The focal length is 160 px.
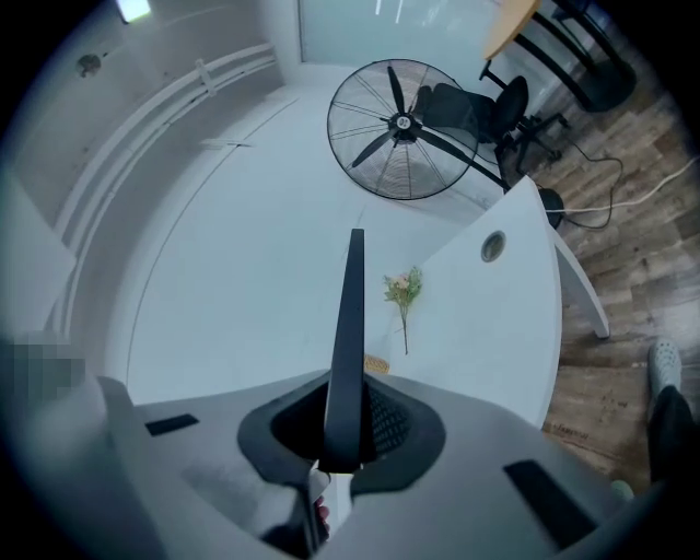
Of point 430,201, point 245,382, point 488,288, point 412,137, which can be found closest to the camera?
point 488,288

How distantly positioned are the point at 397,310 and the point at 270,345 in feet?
1.825

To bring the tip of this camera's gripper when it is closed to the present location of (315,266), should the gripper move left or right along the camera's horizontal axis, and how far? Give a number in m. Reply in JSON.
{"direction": "left", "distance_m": 0.148}

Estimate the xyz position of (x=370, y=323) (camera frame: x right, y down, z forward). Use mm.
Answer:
(81, 168, 681)

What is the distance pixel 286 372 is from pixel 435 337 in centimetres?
57.7

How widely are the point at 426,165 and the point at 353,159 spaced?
385mm

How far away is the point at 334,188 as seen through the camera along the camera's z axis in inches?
32.21

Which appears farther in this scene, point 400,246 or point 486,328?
point 400,246

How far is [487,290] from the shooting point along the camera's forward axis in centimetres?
24.6

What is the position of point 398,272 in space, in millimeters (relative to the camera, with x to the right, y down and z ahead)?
(219, -48, 740)

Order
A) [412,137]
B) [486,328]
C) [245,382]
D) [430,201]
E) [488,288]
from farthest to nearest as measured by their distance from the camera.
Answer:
1. [430,201]
2. [412,137]
3. [245,382]
4. [488,288]
5. [486,328]

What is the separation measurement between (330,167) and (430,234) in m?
0.684

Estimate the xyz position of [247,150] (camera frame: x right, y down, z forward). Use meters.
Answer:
(-0.720, -0.929, 0.859)

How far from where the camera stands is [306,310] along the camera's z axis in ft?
2.195

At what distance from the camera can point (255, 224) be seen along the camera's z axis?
73.4cm

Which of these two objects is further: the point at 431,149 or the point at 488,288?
the point at 431,149

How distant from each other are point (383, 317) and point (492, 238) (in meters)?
0.508

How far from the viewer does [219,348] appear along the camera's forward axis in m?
0.590

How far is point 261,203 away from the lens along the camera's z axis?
0.763m

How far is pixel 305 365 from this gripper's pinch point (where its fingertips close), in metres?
0.609

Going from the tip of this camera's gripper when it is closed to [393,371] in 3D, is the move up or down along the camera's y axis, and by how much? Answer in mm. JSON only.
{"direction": "down", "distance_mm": 230}

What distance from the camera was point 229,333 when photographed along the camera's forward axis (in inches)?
24.06

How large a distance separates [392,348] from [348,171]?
89.0 centimetres

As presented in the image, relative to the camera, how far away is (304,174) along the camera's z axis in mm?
828

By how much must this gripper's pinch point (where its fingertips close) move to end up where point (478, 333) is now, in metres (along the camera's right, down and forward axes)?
(0.221, 0.030, 0.125)

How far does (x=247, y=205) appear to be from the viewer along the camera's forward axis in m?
0.756
